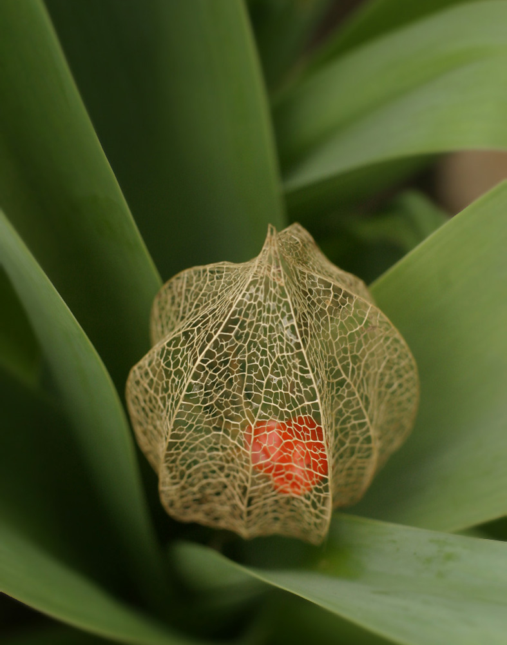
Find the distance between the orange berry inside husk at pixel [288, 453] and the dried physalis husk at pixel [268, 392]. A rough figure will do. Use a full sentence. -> Measured point to point, the orange berry inside husk at pixel [288, 453] and the dried physalis husk at pixel [268, 392] are 10mm apart.
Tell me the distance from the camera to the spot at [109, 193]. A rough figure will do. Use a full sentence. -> From the lens, the spot at [109, 193] is about 132mm away.
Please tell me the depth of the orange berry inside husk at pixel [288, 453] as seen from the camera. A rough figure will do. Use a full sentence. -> The orange berry inside husk at pixel [288, 453] lies at roughly 131mm from the camera.
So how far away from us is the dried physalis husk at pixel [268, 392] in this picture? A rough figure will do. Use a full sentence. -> As far as I can tell, the dried physalis husk at pixel [268, 392] is 135mm from the camera.
